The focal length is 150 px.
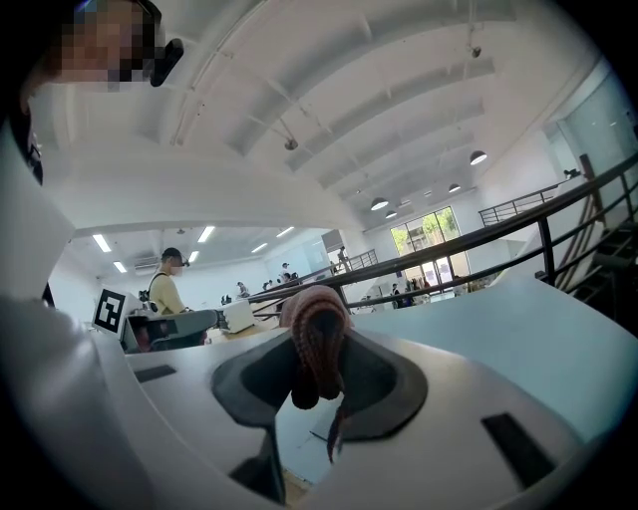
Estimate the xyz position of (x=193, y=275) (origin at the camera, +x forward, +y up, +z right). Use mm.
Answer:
(4508, -849, -4651)

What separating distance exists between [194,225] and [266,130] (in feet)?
6.105

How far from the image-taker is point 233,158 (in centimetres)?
227.3

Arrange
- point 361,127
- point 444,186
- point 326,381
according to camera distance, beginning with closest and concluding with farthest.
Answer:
point 326,381 → point 361,127 → point 444,186

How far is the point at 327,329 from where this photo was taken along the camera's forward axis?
0.085m

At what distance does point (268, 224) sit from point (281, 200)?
66.5 centimetres

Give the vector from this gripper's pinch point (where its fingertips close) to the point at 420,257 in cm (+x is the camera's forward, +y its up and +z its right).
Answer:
(64.4, 2.4, 56.1)

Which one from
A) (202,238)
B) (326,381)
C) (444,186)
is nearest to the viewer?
(326,381)

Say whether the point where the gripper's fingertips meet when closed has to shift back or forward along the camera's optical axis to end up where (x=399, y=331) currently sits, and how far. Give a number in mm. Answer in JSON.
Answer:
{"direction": "forward", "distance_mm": 444}

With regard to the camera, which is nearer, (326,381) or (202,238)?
(326,381)

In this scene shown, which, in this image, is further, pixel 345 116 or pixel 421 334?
pixel 345 116

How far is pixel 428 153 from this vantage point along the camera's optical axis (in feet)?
11.626

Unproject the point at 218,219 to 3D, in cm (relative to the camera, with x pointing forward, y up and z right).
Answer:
(193.1, 48.0, -149.7)

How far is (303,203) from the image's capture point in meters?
3.678

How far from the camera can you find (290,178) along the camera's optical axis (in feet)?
11.579

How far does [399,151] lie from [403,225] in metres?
3.377

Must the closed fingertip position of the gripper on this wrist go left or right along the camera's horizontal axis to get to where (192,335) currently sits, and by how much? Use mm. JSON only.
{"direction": "left", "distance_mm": 169}

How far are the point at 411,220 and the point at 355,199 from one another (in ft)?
8.878

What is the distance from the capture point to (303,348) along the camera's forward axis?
81 millimetres

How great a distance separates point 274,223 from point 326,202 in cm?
219.2

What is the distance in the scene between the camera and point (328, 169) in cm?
396.3

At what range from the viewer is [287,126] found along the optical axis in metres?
2.232

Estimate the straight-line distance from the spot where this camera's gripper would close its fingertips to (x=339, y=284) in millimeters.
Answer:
966

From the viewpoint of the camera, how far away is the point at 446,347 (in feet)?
1.115

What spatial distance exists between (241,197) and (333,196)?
3402mm

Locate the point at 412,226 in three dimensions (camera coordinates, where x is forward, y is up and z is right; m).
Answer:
(5.915, 1.120, 3.970)

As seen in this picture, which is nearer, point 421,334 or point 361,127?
point 421,334
